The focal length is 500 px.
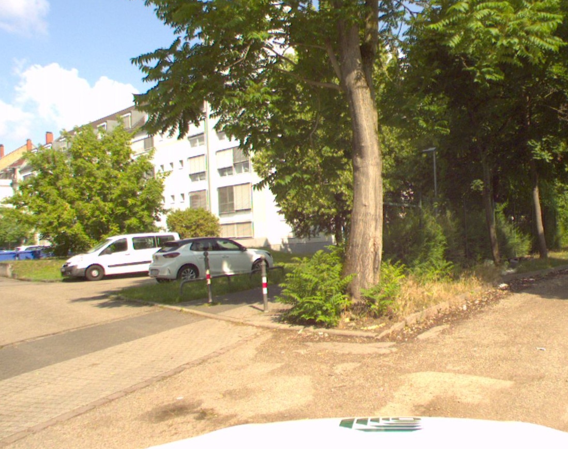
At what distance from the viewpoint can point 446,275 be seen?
10.7 metres

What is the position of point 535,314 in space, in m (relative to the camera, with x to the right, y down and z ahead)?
(4.07, 1.43, 7.51)

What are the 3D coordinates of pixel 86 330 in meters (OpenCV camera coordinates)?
(-3.16, 1.73, 9.04)

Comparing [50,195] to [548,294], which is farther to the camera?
[50,195]

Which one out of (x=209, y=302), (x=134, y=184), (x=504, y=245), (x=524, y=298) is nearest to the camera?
(x=524, y=298)

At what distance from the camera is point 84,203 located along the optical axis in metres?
30.4

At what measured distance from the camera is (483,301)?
9.10m

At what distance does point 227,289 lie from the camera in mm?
13448

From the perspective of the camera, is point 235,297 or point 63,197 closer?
point 235,297

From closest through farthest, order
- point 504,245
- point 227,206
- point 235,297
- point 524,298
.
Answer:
1. point 524,298
2. point 235,297
3. point 504,245
4. point 227,206

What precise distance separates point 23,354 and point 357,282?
468 cm

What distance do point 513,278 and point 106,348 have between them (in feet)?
31.4

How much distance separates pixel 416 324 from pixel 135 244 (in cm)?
1839

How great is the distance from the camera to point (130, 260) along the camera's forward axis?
23.5m

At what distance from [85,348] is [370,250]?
14.1 feet

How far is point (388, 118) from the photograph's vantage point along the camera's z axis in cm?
1020

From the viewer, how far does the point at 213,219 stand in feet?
133

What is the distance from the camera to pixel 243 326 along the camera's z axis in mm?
8464

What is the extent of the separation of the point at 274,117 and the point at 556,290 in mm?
6897

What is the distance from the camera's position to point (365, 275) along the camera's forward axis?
26.3 feet

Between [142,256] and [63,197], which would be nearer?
[142,256]

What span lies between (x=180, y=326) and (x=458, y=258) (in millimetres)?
7300

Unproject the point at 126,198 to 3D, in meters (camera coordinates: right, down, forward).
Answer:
(-8.57, -1.46, 30.57)
